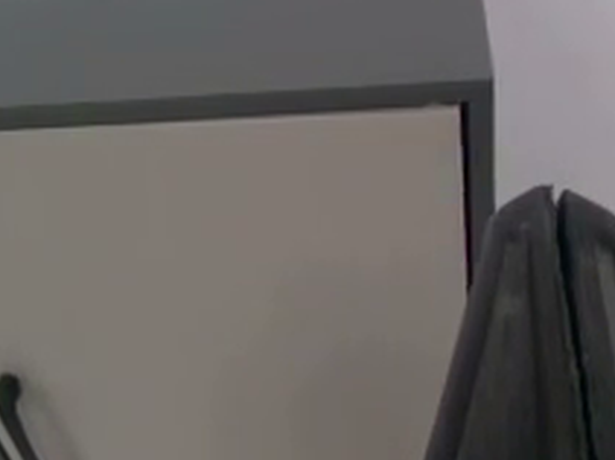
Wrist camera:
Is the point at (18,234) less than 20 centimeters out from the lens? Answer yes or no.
no
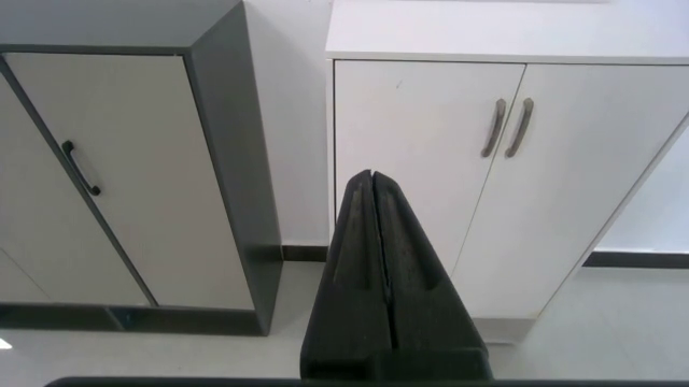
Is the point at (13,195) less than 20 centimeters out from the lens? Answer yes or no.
no
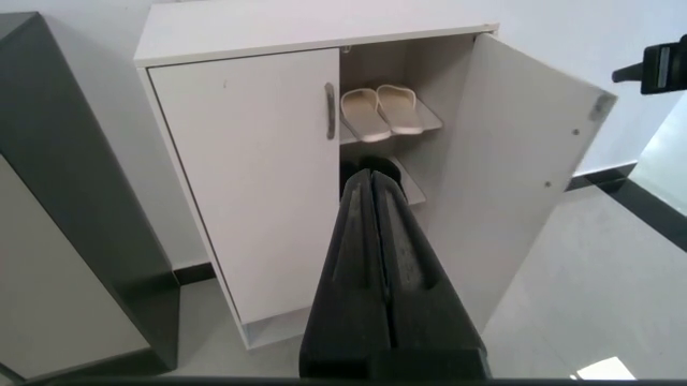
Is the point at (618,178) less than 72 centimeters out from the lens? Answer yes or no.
no
